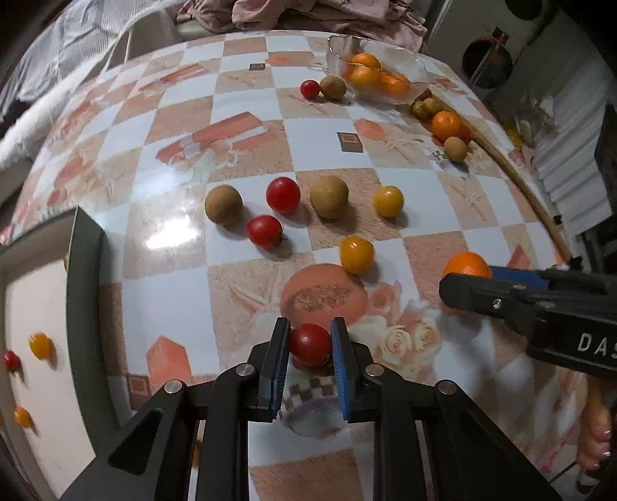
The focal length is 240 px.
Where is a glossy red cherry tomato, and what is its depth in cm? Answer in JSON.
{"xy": [264, 230], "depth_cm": 13.1}
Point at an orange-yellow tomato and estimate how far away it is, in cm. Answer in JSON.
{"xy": [356, 251], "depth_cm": 13.2}
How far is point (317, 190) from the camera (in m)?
0.140
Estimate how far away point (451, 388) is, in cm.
6.2
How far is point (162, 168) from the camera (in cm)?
15.3
